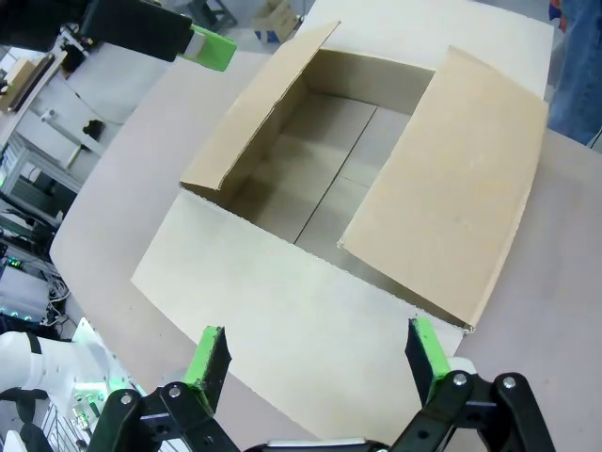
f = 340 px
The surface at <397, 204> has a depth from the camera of 0.255 metres.
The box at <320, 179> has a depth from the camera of 0.440 metres.
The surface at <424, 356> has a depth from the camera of 0.112 metres.
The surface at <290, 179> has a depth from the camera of 0.457 metres.
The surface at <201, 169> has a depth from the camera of 0.346 metres.
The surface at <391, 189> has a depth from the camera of 0.258 metres.
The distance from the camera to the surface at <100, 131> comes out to 2.286 metres.
